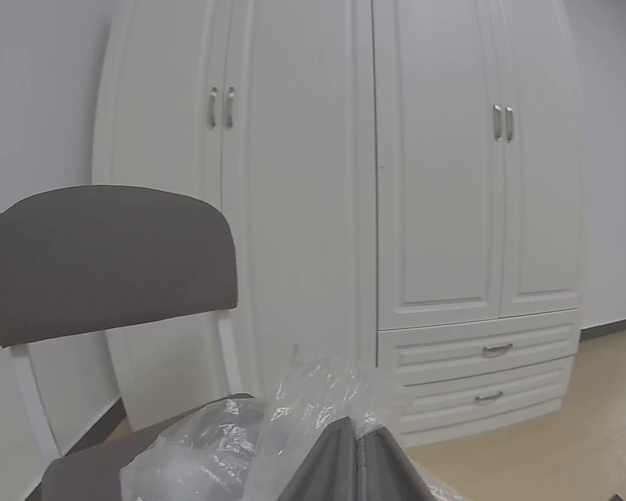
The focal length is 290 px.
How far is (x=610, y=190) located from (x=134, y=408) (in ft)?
8.785

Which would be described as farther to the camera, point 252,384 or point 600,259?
point 600,259

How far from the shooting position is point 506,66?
714 millimetres

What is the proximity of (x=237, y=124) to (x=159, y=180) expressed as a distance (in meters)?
0.250

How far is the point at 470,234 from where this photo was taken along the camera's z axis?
0.755m

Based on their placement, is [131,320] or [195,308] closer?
[131,320]

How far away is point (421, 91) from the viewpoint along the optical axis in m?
0.723

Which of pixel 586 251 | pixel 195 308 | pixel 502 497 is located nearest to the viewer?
pixel 195 308

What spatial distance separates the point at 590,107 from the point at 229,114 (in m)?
2.091

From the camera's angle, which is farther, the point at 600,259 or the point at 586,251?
the point at 600,259

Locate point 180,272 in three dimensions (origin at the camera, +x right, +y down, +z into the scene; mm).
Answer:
(-213, 32, 452)

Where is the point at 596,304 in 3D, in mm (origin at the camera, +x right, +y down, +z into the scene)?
(1837, 322, 1342)

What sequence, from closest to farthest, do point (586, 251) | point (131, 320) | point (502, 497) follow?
point (131, 320) < point (502, 497) < point (586, 251)

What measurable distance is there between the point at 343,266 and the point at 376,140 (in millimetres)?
343

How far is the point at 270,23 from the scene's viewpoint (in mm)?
707

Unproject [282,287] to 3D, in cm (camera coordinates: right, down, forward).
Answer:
(-8.2, 9.4, 75.9)

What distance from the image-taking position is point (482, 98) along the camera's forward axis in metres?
0.724

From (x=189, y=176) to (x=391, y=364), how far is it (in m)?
0.752

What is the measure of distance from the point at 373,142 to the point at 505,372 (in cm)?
83.7

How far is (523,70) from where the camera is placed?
0.715m

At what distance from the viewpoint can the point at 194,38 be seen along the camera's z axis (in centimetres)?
70.7

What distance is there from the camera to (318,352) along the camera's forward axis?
771 millimetres

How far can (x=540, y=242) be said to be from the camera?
2.488 feet
